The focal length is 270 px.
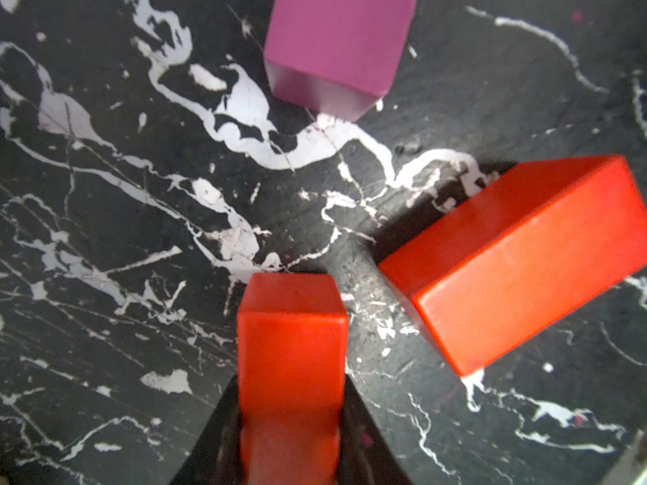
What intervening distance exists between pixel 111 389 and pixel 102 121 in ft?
0.305

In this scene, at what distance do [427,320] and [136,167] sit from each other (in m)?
0.097

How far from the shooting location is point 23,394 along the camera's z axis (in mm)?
94

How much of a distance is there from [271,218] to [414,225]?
0.049m

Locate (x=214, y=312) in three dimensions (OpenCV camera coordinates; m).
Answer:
(-0.040, 0.024, 0.095)

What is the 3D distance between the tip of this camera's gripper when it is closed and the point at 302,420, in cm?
2.3

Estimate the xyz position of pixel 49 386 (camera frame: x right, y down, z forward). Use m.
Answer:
(-0.107, 0.053, 0.094)

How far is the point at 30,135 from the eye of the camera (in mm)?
76

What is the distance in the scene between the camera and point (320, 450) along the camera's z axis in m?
0.076

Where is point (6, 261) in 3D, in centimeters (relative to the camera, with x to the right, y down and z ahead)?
(-11.3, 0.7, 8.3)

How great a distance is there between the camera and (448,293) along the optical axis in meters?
0.072

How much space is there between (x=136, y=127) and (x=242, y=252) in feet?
0.167

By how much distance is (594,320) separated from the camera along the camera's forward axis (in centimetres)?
11.4

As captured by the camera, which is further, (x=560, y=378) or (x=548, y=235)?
(x=560, y=378)

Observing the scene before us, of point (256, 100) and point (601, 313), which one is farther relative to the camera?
point (601, 313)

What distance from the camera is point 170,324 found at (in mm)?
94

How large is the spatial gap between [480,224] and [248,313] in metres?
0.067

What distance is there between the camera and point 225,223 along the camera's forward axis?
90 mm

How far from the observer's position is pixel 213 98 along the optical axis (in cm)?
8.1

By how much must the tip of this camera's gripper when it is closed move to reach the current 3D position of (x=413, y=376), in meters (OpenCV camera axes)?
(0.046, -0.001, 0.015)

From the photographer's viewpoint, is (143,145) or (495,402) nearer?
(143,145)

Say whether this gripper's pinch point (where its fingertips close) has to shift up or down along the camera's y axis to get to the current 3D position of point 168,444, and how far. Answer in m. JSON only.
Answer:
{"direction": "down", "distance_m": 0.029}

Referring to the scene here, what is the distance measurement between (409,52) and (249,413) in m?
0.108

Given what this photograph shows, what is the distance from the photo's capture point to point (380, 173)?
0.092 m

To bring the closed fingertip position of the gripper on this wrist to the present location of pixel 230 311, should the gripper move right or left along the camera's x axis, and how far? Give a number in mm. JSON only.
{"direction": "left", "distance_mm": 22}
